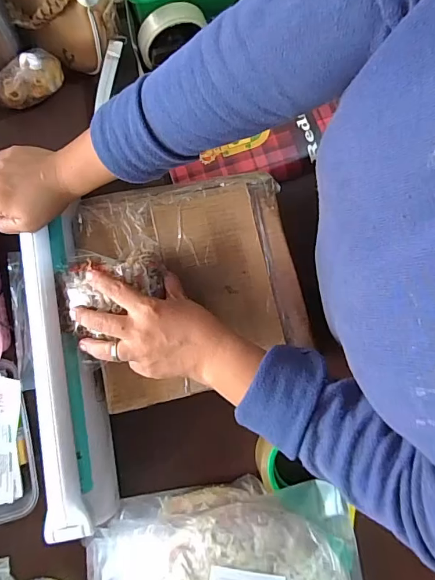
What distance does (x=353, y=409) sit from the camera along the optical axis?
0.361 meters

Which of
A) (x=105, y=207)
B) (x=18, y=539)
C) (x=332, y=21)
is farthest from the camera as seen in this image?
(x=18, y=539)

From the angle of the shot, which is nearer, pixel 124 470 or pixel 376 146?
pixel 376 146

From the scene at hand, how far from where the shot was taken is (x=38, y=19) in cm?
43.8

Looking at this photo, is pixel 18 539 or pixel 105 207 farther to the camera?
pixel 18 539

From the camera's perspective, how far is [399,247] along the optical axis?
24.6 centimetres

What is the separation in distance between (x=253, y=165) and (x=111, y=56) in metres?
0.237

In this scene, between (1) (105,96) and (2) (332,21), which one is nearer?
(2) (332,21)

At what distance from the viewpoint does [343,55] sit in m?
0.235

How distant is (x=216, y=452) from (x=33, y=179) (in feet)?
1.282

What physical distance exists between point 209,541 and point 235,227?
0.315 meters

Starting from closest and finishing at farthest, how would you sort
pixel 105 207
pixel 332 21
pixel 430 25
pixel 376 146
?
pixel 430 25, pixel 332 21, pixel 376 146, pixel 105 207

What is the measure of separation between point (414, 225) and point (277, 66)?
12.9 cm

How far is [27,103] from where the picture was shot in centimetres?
49.9

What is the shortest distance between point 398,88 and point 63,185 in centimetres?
30.2

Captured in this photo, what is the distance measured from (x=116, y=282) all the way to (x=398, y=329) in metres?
0.249

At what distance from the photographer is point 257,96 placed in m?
0.280

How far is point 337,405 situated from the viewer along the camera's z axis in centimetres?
36.1

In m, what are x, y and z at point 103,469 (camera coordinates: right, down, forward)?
(-0.126, 0.185, 0.453)

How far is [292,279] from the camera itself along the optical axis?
480 millimetres

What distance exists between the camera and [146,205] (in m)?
0.458

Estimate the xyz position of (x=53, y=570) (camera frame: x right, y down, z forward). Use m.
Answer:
(-0.197, 0.319, 0.504)

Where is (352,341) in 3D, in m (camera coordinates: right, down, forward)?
(0.087, 0.030, 0.294)
